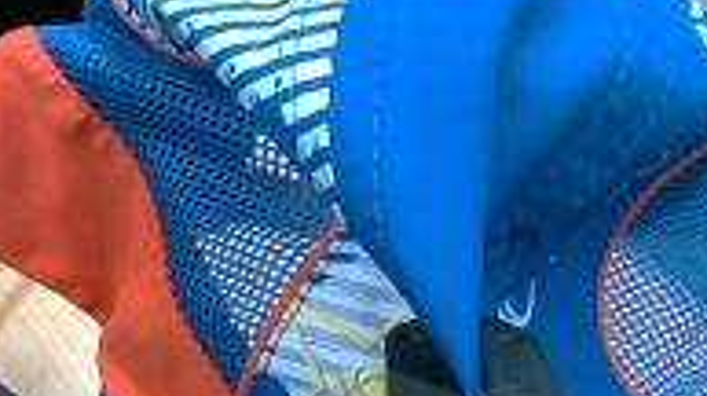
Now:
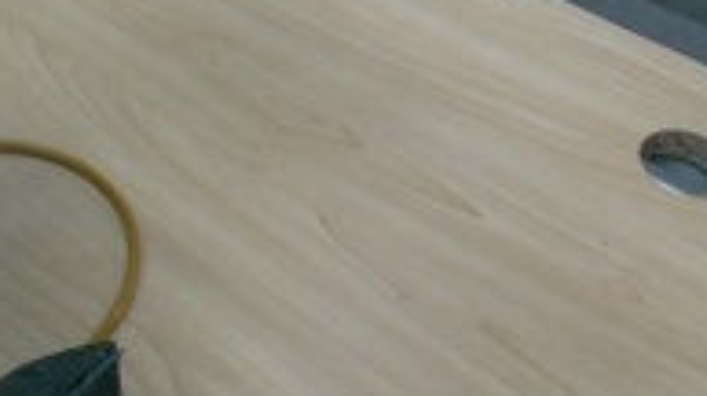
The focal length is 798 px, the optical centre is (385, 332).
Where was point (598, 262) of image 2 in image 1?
out of view
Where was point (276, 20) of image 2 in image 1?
hidden
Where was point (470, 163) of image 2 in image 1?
out of view
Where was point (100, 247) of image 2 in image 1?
out of view
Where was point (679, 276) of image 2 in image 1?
out of view
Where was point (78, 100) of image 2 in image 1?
out of view
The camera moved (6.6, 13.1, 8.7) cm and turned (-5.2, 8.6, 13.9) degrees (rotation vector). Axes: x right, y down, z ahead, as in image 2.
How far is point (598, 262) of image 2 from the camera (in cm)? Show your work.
Match in image 1: out of view, so can't triangulate
Depth ~ 36.5 cm
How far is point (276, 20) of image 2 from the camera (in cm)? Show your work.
Match in image 1: hidden, so can't triangulate
Depth ~ 45.5 cm
